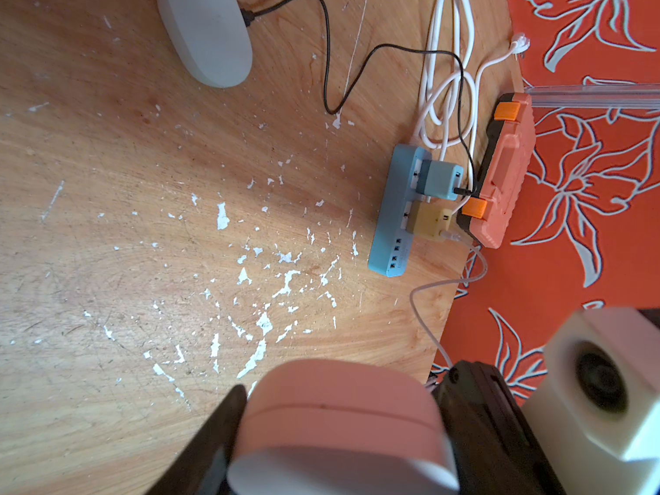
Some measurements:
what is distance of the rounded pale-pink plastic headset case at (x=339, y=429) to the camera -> 67 millimetres
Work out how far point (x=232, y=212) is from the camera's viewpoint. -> 234 millimetres
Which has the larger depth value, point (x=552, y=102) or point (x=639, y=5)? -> point (x=552, y=102)
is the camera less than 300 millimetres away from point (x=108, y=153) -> yes
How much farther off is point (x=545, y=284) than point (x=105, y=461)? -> 444 millimetres
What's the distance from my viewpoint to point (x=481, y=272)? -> 750 millimetres
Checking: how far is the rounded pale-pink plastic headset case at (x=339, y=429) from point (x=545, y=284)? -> 778 millimetres
